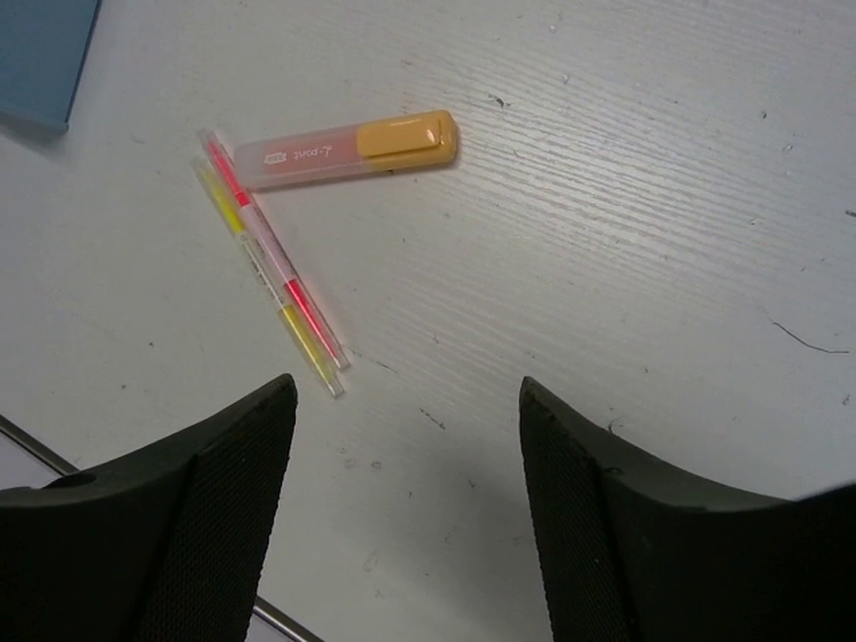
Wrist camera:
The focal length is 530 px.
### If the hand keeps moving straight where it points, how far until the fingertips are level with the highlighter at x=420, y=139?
13.7 centimetres

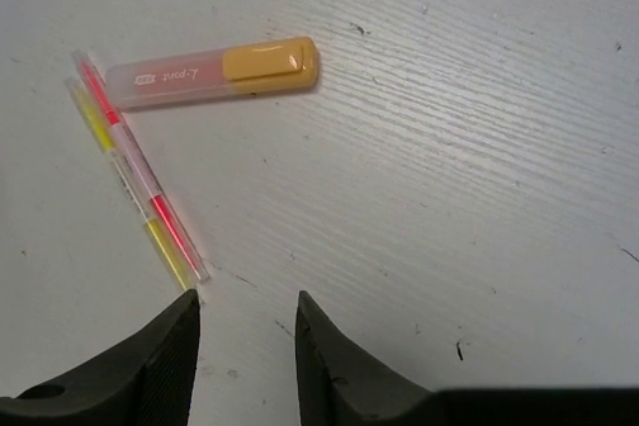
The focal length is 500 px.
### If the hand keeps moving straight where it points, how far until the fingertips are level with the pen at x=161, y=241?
9.4 centimetres

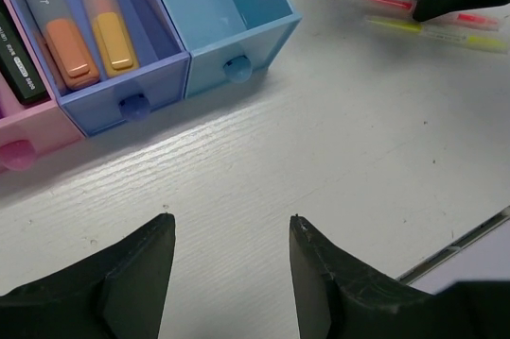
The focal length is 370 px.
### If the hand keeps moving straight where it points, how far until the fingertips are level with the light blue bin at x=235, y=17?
20.4 centimetres

